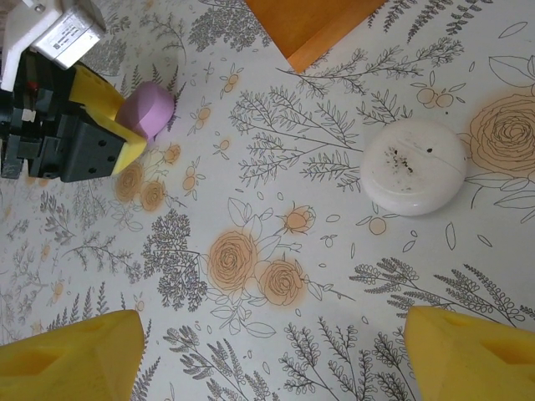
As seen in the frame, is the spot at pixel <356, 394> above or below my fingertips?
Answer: below
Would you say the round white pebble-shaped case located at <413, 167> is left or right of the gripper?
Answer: right
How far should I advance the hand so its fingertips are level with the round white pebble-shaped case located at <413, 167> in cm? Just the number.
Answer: 7.5
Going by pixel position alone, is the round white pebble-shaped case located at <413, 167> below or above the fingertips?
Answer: above
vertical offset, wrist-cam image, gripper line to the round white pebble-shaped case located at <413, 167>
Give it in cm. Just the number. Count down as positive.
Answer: -2.1
